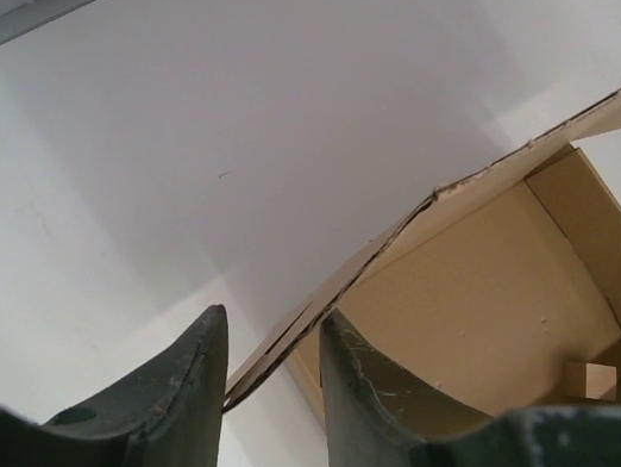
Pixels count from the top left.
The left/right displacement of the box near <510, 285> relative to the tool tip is 7.5 in right.
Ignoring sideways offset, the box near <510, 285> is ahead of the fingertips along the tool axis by 6.2 in.
